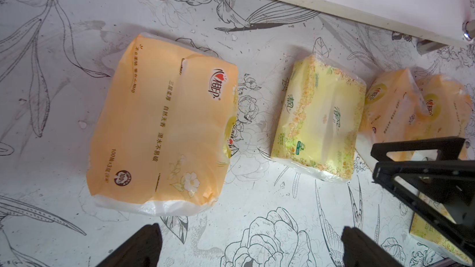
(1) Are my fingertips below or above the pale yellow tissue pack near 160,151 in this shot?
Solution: below
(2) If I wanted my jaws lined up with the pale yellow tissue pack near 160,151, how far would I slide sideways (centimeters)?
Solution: left by 7.3
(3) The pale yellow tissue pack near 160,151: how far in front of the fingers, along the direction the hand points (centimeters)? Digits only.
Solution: 6.7
